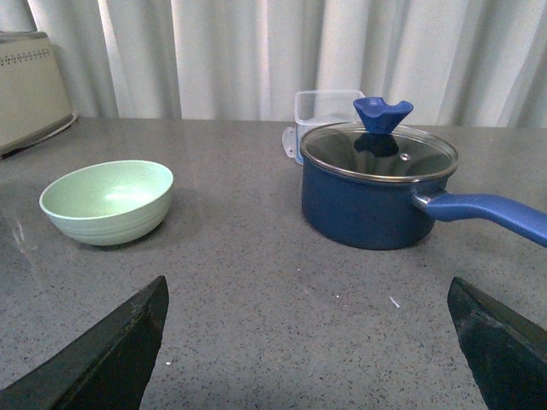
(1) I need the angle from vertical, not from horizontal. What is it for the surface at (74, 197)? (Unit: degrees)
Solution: approximately 19°
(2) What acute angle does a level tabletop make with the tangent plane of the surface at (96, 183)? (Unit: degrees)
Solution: approximately 74°
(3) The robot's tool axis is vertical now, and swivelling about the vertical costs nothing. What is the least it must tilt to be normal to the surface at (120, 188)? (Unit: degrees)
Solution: approximately 63°
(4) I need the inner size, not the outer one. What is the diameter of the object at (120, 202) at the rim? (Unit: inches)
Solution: approximately 5.1 inches
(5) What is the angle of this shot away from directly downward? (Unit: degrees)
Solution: approximately 60°
